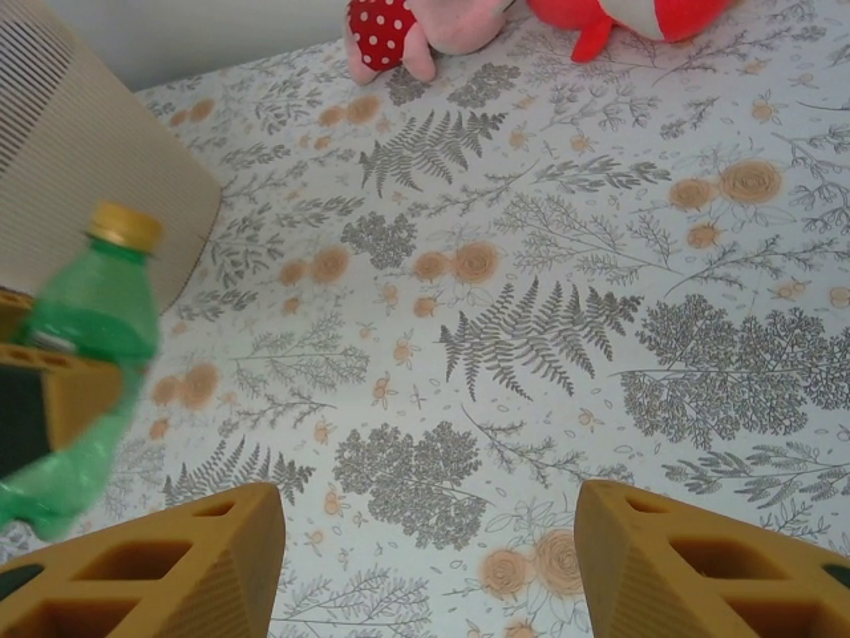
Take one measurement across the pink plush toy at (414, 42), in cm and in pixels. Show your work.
Actual span: about 15.2 cm
Opposite edges: (345, 42), (488, 42)
Span in pixels = 488 - 345 = 143 px
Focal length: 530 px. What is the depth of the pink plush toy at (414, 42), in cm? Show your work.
Depth = focal length * actual span / span in pixels = 530 * 15.2 / 143 = 56.3 cm
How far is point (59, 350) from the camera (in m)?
0.225
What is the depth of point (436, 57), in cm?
56.7
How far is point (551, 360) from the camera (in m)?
0.389
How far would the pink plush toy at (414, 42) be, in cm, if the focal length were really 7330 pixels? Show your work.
Depth = focal length * actual span / span in pixels = 7330 * 15.2 / 143 = 779.1 cm
